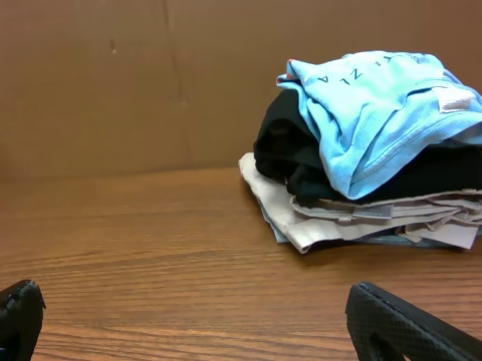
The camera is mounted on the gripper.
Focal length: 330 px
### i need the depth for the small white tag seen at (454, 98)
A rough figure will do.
Roughly 29 centimetres

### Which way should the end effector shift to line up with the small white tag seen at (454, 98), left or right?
Right

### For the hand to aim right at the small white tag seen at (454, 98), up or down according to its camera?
Up

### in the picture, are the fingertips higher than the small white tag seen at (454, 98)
No

